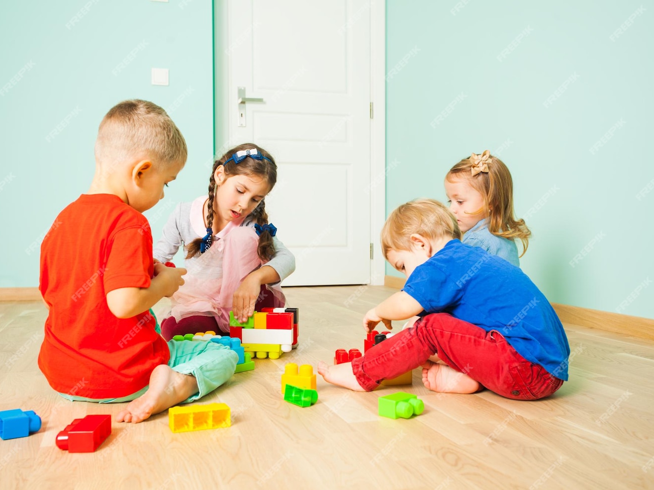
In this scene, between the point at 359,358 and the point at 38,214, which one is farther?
the point at 38,214

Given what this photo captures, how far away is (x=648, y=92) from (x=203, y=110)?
2.38 metres

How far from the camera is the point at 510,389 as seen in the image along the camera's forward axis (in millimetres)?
1277

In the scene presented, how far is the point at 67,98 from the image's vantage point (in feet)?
10.9

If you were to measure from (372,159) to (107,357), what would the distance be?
9.86 ft

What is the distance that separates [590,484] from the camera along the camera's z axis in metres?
0.86

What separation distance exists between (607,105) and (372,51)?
2027 millimetres

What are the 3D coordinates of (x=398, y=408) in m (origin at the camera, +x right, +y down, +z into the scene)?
(0.14, 0.33, 1.15)

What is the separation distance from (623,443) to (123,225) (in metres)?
1.00

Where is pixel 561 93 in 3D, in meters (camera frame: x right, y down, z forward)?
(0.97, -0.63, 2.41)

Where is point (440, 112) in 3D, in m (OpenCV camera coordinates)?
(0.64, -0.75, 3.27)

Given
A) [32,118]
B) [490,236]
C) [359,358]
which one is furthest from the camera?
[32,118]

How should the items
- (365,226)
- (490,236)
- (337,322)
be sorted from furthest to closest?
(365,226), (337,322), (490,236)

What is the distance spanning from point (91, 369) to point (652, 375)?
4.59 feet

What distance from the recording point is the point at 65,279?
115 centimetres

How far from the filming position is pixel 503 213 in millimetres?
2062

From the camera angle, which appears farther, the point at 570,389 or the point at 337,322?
the point at 337,322

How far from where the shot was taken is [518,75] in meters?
2.65

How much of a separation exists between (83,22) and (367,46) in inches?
70.1

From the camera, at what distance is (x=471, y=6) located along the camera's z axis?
3.01 m

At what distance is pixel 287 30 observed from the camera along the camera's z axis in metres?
3.70

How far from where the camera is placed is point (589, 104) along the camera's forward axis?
90.0 inches

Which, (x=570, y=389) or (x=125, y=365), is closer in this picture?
(x=125, y=365)
